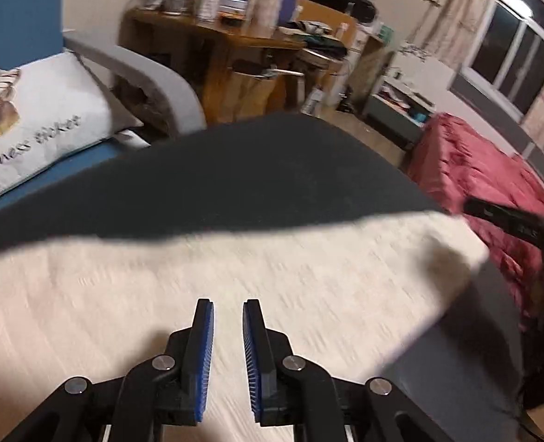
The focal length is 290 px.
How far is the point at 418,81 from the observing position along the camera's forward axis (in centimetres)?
206.3

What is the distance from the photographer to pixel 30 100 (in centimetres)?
36.4

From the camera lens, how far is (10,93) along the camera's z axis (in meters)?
0.334

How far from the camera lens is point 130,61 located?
448 millimetres

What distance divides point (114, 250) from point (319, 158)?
0.928ft

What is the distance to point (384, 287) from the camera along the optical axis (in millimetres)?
246

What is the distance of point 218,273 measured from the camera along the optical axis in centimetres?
19.5

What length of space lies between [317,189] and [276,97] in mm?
1043

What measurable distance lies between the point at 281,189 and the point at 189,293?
0.156 meters

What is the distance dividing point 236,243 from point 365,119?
8.091ft

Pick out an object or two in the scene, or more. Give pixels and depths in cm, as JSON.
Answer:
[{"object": "cluttered wooden desk", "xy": [214, 31], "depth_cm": 73.1}, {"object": "white deer-print pillow", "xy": [0, 129], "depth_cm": 31.4}, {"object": "cream knitted garment", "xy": [139, 278], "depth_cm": 16.8}, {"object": "dark grey table", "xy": [256, 171], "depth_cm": 30.3}]

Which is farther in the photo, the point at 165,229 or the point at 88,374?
the point at 165,229

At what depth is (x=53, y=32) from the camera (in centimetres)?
45.3

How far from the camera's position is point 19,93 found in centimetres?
34.9

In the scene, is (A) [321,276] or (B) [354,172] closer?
(A) [321,276]

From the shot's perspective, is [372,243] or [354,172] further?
[354,172]

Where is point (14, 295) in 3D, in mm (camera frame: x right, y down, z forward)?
(-157, 46, 119)

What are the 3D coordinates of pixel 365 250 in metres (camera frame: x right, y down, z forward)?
(0.093, 0.028, 0.272)
